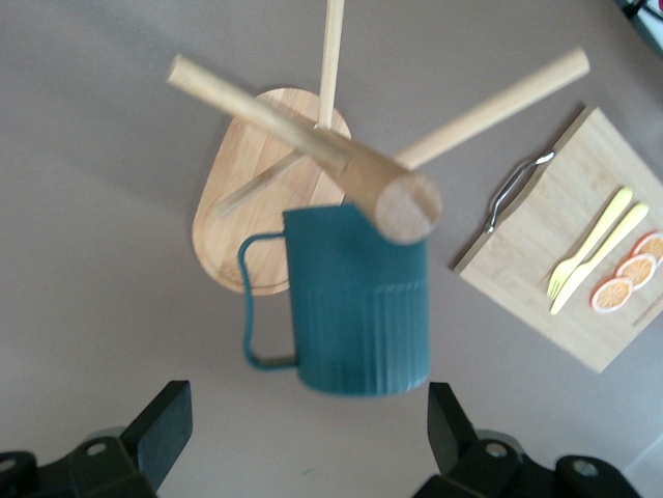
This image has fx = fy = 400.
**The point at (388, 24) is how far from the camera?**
37.9 cm.

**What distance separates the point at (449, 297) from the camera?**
51.5 cm.

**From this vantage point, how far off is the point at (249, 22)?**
35.5 cm.

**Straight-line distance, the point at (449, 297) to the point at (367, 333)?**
35.4 cm.

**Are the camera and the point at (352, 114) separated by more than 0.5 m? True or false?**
False.

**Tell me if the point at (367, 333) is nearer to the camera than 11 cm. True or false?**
False.

